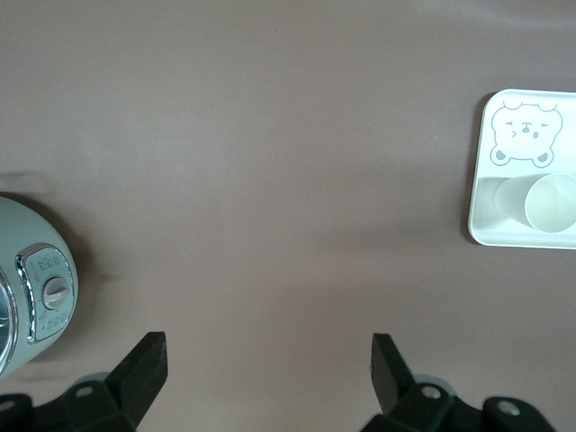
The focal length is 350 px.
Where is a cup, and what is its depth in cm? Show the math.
Position in the image: (541, 202)
Opposite edges: (535, 175), (535, 229)
Size in pixels = 229 - 175 = 54 px
Real size: about 6.7 cm
Depth = focal length * real size / size in pixels = 350 * 6.7 / 54 = 43.4 cm
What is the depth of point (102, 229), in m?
0.508
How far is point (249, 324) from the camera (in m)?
0.536
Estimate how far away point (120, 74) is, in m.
0.474
